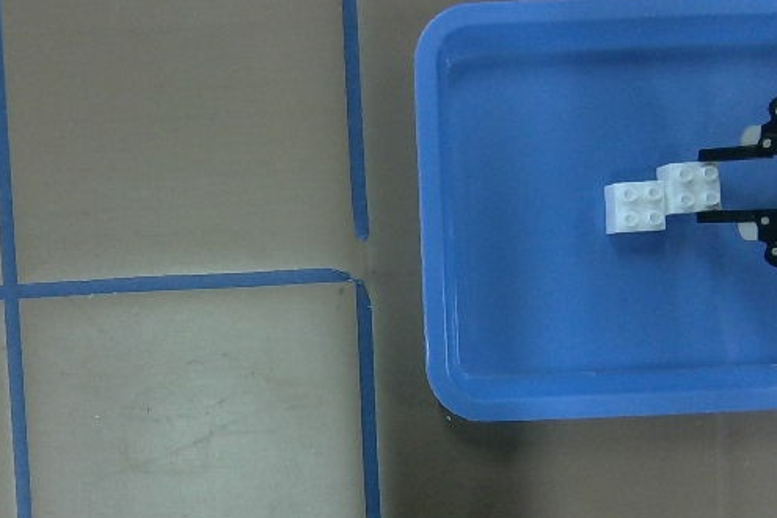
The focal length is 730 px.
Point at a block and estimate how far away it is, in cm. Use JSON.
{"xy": [636, 206], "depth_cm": 46.8}
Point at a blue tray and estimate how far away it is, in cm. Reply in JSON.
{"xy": [550, 101], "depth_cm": 48.8}
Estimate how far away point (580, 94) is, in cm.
48.8
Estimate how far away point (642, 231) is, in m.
0.491
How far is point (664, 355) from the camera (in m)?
0.494
